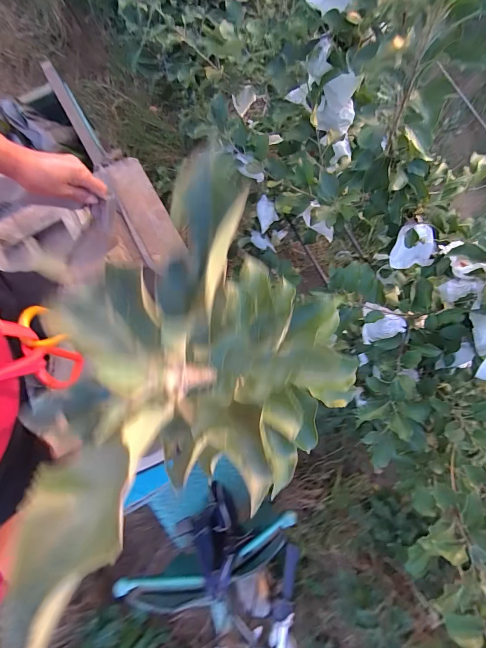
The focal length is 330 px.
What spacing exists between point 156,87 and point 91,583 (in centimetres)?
258.8

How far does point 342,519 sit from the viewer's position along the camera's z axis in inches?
63.58

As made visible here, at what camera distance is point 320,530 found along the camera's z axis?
164.7 cm

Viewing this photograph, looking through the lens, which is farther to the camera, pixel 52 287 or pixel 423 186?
pixel 423 186

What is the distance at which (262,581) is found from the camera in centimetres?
144.4

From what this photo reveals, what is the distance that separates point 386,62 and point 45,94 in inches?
52.87

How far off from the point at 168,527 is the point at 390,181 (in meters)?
1.70

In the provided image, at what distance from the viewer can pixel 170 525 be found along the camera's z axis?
1622mm

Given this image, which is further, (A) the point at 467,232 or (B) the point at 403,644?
(B) the point at 403,644

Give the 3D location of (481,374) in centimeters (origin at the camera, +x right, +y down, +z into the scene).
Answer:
(54.4, 11.0, 71.3)

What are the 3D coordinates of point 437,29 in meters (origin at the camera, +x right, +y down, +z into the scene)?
(0.264, -0.398, 0.391)

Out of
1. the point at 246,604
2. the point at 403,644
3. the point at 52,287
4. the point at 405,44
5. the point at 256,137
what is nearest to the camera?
the point at 405,44

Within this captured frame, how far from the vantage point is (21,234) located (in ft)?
3.50

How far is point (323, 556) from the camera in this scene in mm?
1668

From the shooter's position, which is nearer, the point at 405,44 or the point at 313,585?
the point at 405,44

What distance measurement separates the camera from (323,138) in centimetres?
93.4

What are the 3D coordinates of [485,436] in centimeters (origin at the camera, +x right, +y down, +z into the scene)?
(49.6, 22.5, 64.9)

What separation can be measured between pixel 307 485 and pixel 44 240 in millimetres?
1554

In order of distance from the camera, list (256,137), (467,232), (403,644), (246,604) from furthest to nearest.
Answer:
(403,644) > (246,604) > (256,137) > (467,232)

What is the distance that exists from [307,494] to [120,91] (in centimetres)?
258.3

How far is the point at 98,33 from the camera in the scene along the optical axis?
2.07m

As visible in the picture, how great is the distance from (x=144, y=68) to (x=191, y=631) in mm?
2593

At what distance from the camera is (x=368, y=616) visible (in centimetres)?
106.1
